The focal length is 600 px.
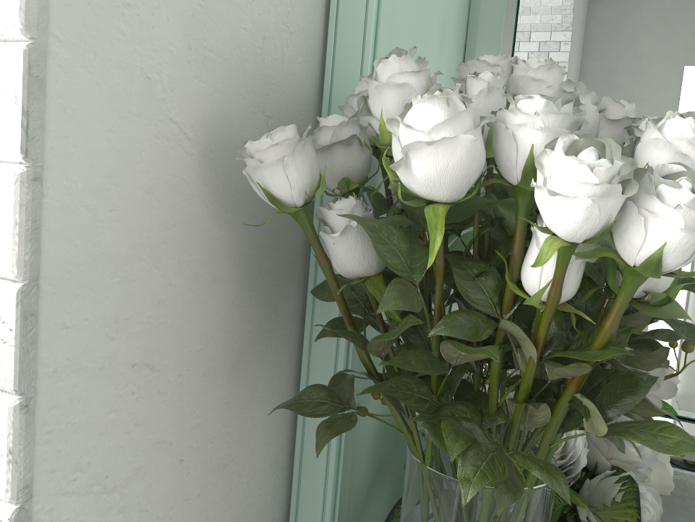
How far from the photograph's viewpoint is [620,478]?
658 mm

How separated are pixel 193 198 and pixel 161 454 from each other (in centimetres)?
20

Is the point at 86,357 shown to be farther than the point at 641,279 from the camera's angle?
Yes

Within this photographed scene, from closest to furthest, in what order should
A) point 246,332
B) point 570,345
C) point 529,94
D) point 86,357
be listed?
point 86,357 → point 570,345 → point 529,94 → point 246,332

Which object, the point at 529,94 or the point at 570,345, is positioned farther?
the point at 529,94

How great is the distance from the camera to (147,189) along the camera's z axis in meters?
0.43

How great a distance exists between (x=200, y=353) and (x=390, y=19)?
404mm

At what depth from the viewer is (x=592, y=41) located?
0.94 m

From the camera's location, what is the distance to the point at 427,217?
0.37 metres

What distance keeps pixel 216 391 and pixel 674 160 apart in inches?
15.9

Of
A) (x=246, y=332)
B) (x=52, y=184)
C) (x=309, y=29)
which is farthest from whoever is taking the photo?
(x=309, y=29)

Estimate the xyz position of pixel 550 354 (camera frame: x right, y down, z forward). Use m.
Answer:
(0.14, 0.08, 0.40)

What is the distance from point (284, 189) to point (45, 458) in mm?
227

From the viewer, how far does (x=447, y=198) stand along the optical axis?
38cm

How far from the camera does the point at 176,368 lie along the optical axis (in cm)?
48

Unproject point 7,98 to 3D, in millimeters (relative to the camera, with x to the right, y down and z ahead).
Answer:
(-187, -76, 331)

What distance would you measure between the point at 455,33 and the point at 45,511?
822 mm

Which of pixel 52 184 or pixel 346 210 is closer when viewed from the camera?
pixel 52 184

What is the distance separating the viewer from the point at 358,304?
549 mm

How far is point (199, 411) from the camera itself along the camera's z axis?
20.3 inches

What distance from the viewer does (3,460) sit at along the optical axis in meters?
0.35

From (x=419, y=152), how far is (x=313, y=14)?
0.33 meters

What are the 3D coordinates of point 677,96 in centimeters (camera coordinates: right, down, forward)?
(49, -21, 90)
